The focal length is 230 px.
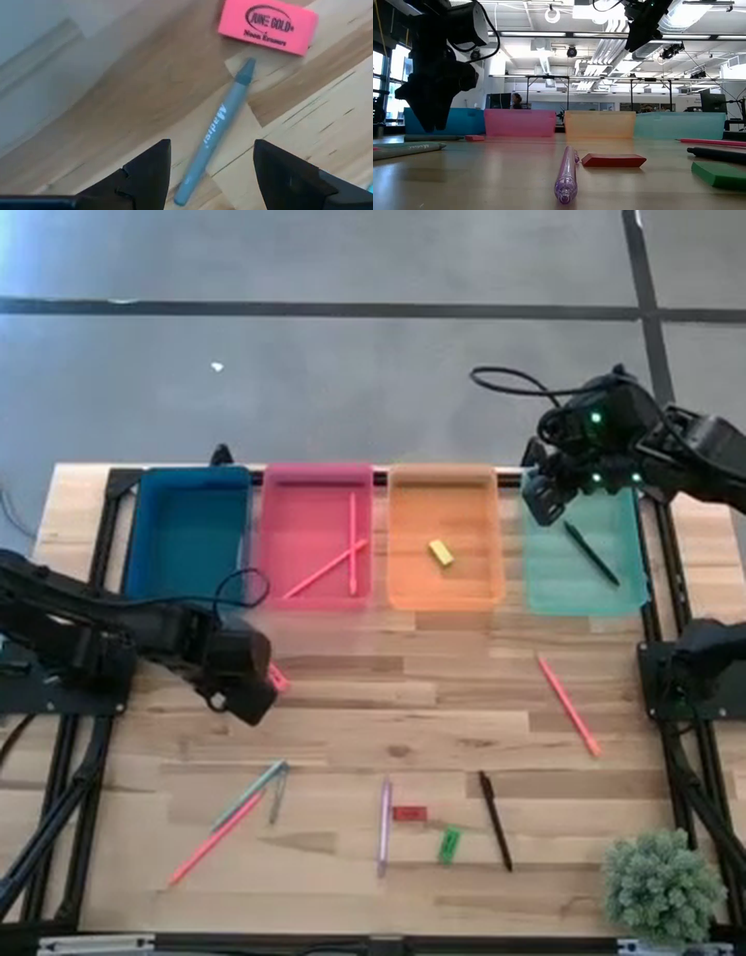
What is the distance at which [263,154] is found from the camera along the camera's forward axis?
0.304ft

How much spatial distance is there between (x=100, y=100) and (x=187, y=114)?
0.04m

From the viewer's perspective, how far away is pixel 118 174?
2.74 inches

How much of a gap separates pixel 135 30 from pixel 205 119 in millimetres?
56

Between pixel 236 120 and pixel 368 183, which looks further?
pixel 368 183

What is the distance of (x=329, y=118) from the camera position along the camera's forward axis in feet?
0.44

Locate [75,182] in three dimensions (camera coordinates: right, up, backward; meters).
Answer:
(-0.060, -0.042, -0.125)

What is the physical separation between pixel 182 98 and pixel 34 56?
72 millimetres

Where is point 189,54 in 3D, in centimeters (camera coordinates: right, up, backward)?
(0.2, 2.5, -11.7)

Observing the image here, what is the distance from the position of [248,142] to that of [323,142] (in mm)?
50

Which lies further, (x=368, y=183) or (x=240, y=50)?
(x=368, y=183)

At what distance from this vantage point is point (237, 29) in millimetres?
106

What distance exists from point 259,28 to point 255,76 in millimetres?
25

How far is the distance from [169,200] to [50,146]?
0.07m

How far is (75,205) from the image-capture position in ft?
0.11

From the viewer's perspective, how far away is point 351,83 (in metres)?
0.13

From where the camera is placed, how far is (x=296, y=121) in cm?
13.1

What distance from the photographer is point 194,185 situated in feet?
0.42

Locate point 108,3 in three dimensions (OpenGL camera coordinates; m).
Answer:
(-0.035, 0.046, -0.107)

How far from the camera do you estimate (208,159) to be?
12.7 centimetres

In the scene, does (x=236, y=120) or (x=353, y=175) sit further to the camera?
(x=353, y=175)
